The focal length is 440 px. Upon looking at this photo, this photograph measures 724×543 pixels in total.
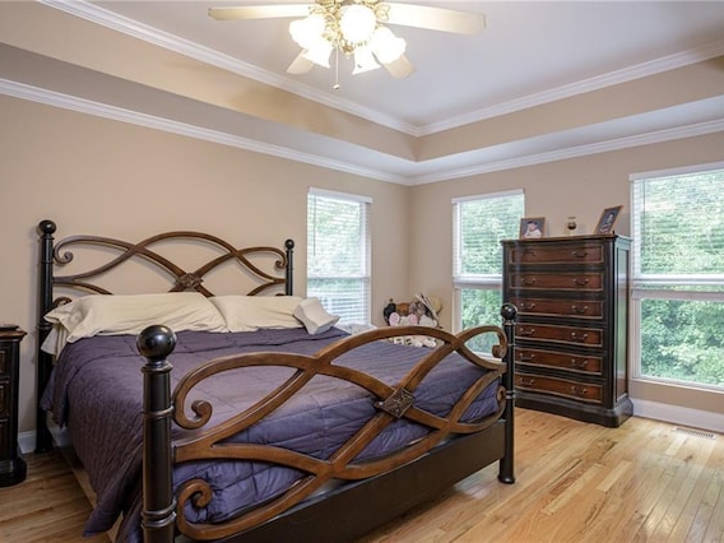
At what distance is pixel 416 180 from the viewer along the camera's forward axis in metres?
5.41

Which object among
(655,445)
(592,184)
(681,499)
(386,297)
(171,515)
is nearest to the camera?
(171,515)

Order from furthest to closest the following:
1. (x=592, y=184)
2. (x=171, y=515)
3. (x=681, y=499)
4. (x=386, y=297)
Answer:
(x=386, y=297), (x=592, y=184), (x=681, y=499), (x=171, y=515)

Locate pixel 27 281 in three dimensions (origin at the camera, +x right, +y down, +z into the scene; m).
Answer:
(-2.17, 0.06, 2.96)

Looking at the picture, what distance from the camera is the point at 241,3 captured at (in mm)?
2599

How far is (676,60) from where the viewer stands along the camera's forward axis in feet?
9.71

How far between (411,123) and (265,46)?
71.7 inches

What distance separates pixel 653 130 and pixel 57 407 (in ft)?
15.0

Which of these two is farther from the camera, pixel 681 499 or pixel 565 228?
pixel 565 228

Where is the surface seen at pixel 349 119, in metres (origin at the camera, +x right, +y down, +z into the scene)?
(-0.10, -1.37, 3.96)

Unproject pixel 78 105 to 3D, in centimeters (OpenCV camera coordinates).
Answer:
(-194, -114, 310)

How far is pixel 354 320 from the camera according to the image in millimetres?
4961

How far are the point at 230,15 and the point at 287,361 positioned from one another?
1677 mm

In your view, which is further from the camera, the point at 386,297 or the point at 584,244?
the point at 386,297

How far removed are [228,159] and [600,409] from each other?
3.73m

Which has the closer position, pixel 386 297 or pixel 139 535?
pixel 139 535

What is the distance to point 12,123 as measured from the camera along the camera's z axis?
9.49 ft

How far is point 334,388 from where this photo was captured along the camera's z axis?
1806mm

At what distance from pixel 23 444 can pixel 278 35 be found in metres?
3.12

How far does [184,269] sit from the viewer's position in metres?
3.63

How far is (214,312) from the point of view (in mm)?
3242

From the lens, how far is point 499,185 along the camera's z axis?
463cm

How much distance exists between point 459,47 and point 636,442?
3.05 m
